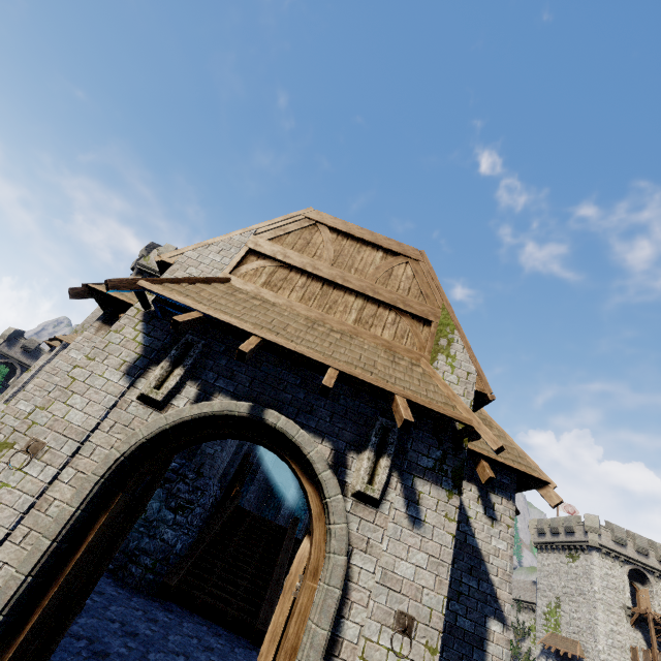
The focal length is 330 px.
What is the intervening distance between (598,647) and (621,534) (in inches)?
457

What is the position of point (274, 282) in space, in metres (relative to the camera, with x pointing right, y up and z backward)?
(-1.18, 1.00, -6.91)

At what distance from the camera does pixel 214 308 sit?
216 inches

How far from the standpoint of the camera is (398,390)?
501 centimetres

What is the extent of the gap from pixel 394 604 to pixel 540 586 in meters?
55.0

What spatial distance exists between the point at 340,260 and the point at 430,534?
5461mm

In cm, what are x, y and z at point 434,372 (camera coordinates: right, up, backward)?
(187, -75, -595)

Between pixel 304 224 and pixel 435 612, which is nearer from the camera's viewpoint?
pixel 435 612

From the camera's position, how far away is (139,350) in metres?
5.54

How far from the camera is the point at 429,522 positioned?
190 inches

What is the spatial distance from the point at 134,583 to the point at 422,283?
1170 centimetres

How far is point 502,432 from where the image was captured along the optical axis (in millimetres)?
9367

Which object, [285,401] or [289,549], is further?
[289,549]

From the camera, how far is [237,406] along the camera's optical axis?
16.7 feet

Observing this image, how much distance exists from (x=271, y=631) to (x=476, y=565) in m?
5.08

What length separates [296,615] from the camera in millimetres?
4109

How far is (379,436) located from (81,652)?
585cm

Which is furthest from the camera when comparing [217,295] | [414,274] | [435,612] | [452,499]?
[414,274]

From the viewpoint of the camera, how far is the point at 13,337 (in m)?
45.6

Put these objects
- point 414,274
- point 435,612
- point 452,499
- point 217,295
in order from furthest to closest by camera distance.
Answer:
point 414,274
point 217,295
point 452,499
point 435,612

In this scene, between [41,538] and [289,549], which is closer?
[41,538]

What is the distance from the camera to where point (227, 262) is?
688cm

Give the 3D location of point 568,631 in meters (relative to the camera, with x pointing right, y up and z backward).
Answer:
(26.38, -33.36, -36.62)
